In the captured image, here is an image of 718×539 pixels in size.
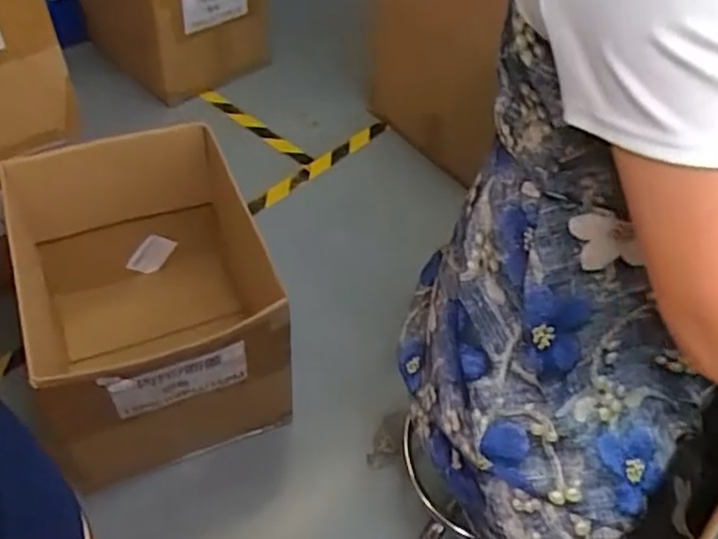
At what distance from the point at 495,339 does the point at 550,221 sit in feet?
0.472

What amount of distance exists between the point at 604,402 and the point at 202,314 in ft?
2.915

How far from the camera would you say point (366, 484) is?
50.74 inches

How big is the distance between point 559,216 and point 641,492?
258mm

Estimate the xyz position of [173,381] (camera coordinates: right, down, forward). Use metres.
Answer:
(-0.262, 0.158, 0.938)

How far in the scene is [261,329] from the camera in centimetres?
94.9

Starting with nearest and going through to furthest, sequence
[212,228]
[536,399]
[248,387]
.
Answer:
[536,399], [248,387], [212,228]

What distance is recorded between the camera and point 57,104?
100.6 centimetres

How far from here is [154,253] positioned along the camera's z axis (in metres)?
1.332

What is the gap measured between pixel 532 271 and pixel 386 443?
69.5 centimetres

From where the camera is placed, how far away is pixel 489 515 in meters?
0.683

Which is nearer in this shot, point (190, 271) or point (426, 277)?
point (426, 277)

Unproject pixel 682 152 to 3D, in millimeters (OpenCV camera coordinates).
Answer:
(185, -67, 387)

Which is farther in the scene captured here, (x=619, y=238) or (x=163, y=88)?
(x=163, y=88)

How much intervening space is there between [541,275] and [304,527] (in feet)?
3.031

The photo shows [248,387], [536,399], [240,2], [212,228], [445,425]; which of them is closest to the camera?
[536,399]

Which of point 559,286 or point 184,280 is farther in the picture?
point 184,280

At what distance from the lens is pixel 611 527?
59.4 centimetres

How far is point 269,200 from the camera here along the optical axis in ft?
4.990

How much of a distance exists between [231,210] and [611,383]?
0.793m

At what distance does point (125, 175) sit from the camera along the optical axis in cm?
120.8

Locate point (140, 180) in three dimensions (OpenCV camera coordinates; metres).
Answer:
(-0.404, -0.164, 1.222)

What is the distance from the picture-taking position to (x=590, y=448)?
1.957 feet
